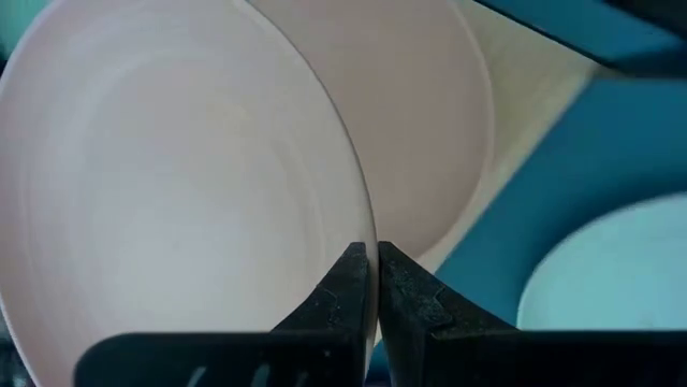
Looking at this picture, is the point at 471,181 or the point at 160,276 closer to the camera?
the point at 160,276

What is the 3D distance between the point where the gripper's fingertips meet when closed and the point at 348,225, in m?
0.02

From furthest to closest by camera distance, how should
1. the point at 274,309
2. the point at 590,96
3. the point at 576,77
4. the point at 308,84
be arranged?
the point at 590,96
the point at 576,77
the point at 274,309
the point at 308,84

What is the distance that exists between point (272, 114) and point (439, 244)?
149 millimetres

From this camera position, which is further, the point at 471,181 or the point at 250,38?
the point at 471,181

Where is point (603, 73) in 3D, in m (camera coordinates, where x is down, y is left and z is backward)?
(-0.070, -0.147, -0.196)

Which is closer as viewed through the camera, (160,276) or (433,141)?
(160,276)

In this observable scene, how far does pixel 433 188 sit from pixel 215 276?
0.454 feet

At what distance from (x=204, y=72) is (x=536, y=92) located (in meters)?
0.16

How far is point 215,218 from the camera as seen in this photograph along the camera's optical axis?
15.1 centimetres

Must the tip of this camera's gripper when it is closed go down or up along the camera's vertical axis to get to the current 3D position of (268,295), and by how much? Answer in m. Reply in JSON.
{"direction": "down", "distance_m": 0.023}

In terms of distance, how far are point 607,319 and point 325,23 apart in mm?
274

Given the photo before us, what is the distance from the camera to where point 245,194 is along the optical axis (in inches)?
5.71

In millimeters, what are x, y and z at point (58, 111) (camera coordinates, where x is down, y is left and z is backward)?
(-38, 130, -155)

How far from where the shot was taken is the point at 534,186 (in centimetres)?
23.2

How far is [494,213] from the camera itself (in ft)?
0.82

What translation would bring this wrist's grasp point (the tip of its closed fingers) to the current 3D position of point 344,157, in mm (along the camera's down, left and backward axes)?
(-33, 11, -12)

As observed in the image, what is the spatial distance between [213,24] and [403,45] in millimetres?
116

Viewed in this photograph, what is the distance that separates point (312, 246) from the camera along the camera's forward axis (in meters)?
0.14

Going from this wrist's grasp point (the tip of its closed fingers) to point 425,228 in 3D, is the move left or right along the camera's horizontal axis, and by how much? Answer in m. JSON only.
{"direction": "right", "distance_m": 0.043}

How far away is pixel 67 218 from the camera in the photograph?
173 mm

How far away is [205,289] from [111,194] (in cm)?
6.6

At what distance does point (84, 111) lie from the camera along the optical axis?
0.510ft

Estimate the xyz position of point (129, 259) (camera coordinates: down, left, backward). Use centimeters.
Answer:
(3.1, 10.6, -16.8)

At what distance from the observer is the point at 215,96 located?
13.8 centimetres

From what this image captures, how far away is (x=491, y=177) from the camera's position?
0.20 m

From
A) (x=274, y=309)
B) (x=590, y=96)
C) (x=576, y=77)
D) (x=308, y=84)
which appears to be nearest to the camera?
(x=308, y=84)
